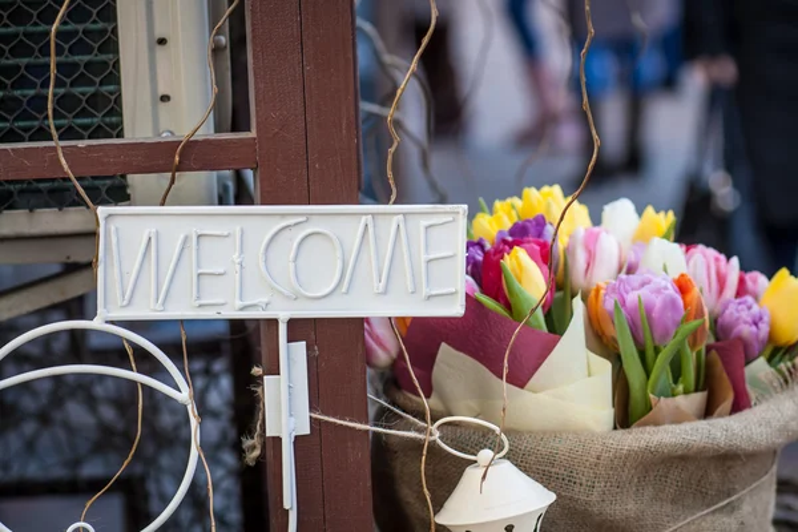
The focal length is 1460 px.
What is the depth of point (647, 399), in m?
1.286
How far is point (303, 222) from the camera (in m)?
1.155
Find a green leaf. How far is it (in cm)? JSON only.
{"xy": [632, 369], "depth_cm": 127.1}
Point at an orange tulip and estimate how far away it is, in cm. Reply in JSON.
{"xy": [693, 310], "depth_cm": 129.2}
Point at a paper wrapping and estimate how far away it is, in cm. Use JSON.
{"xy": [541, 393], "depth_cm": 127.7}
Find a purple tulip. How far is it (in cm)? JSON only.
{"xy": [652, 305], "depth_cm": 126.2}
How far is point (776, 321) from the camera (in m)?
1.378
